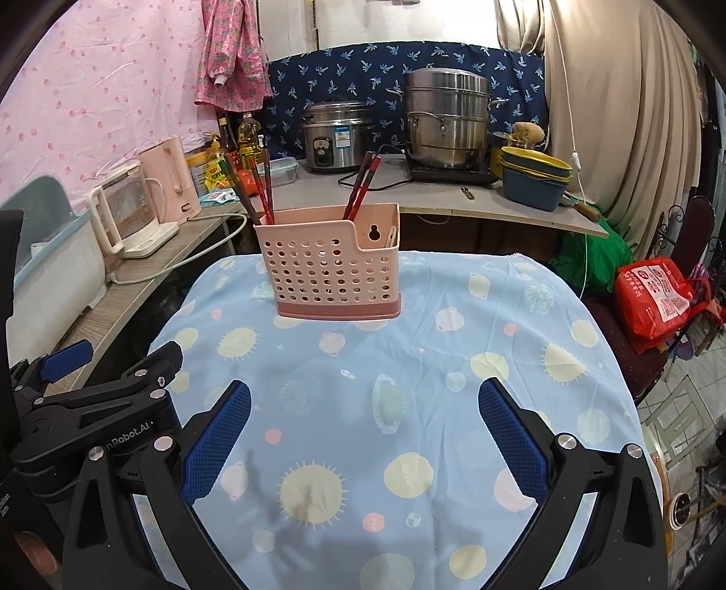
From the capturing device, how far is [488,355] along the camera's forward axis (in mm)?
325

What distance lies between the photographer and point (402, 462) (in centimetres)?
23.9

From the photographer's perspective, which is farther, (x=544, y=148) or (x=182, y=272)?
(x=544, y=148)

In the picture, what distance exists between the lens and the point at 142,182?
0.469 m

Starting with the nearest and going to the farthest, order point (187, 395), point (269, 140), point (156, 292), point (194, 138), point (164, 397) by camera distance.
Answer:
point (164, 397), point (187, 395), point (156, 292), point (194, 138), point (269, 140)

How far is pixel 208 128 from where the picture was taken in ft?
2.876

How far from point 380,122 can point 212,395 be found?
115.4 centimetres

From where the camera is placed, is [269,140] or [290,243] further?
[269,140]

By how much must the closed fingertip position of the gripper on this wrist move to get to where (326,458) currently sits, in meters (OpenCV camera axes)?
(-0.040, 0.115, 0.118)

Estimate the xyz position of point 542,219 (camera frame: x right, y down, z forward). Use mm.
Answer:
(456, -220, 597)

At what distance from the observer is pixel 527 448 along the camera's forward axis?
66 millimetres

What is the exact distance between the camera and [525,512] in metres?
0.175

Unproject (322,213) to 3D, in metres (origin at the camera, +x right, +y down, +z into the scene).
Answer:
(-0.058, -0.127, 0.370)

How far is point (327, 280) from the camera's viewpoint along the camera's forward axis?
36.3 cm

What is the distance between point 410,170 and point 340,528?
2.790 ft

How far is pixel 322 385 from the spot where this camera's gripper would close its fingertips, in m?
0.200

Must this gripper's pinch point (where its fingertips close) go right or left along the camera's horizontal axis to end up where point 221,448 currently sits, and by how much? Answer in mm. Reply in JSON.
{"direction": "left", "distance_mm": 46}

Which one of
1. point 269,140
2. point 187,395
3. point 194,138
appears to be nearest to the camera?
point 187,395

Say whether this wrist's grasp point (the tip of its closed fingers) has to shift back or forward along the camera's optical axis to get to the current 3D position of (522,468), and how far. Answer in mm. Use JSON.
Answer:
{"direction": "back", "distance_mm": 63}

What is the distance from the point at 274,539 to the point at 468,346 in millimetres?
312

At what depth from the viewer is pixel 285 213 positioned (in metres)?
0.376

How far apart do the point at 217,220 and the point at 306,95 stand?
2.505 ft

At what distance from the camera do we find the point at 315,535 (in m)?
0.185

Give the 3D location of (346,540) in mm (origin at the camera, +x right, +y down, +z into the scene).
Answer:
(-16, 205, 182)

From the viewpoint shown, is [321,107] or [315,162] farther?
[315,162]

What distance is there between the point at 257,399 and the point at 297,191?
0.662 metres
